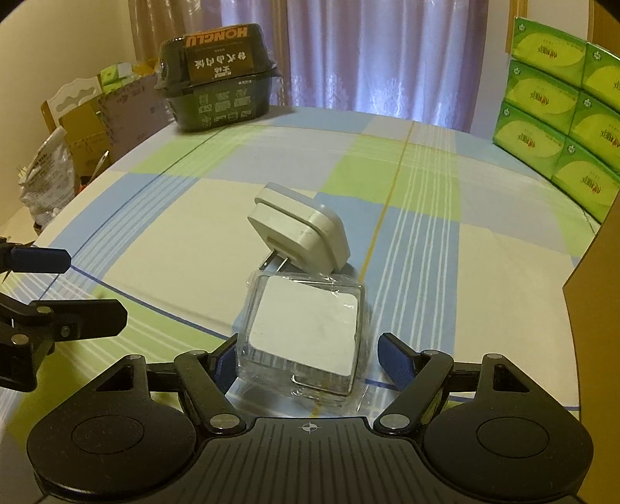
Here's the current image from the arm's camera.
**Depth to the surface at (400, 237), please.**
23.2 cm.

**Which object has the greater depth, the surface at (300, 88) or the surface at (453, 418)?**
The surface at (300, 88).

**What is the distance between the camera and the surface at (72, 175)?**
72.9 cm.

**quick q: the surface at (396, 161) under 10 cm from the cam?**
No.

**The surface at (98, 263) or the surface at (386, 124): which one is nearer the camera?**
The surface at (98, 263).

